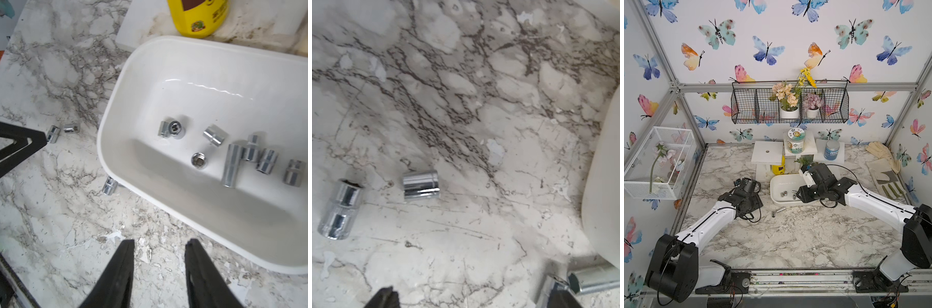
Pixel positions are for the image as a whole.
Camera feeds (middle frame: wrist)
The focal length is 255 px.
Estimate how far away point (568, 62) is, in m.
0.19
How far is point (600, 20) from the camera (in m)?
0.19
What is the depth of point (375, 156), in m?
0.16
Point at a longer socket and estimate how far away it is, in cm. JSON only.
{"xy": [598, 276], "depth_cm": 18.9}
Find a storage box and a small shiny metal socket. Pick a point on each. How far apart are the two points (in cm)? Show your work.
Storage box: at (613, 161), depth ≈ 16.3 cm
Small shiny metal socket: at (421, 184), depth ≈ 15.0 cm
Offset in the image plane ≈ 12.0 cm
Depth offset = 16.3 − 15.0 = 1.3 cm
Distance = √(offset in the image plane² + depth offset²) = √(12.0² + 1.3²) = 12.1 cm
